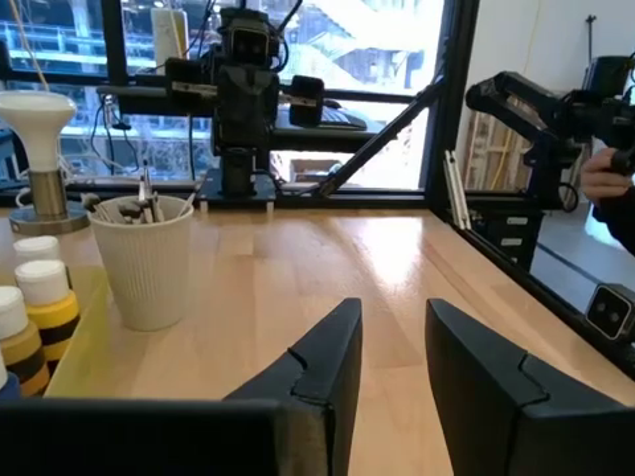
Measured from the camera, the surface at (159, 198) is 0.42m away.
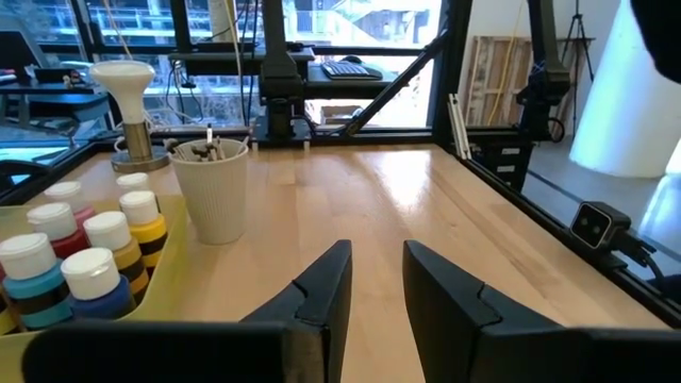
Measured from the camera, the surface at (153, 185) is 0.55m away.
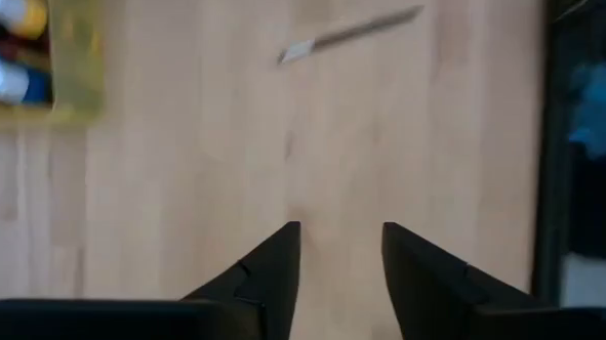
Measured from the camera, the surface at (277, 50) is 0.35m away.
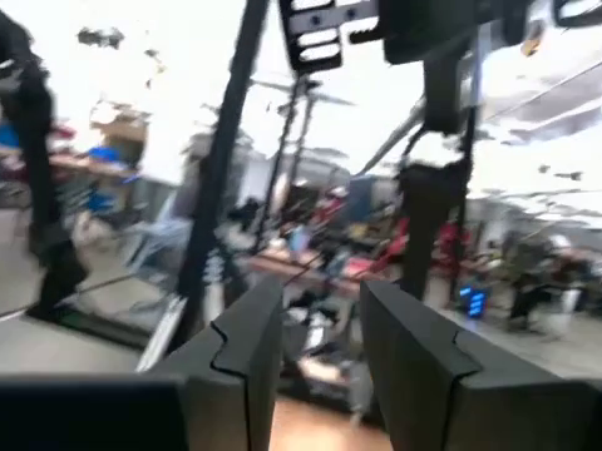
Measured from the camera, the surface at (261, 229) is 2.10m away.
